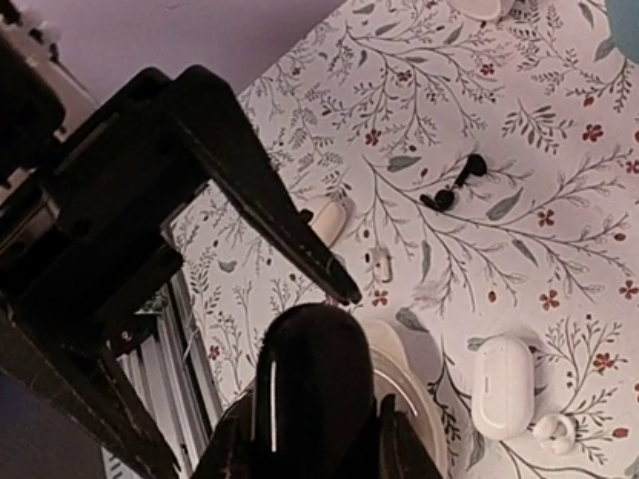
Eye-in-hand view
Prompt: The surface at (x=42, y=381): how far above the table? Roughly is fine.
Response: 10 in

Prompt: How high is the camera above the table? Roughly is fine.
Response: 13 in

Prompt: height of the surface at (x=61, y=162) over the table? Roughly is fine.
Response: 11 in

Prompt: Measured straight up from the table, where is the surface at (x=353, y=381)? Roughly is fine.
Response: 10 in

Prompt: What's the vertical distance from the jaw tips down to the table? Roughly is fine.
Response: 10 in

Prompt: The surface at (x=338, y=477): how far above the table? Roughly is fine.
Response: 10 in

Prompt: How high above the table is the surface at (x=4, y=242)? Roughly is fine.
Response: 11 in

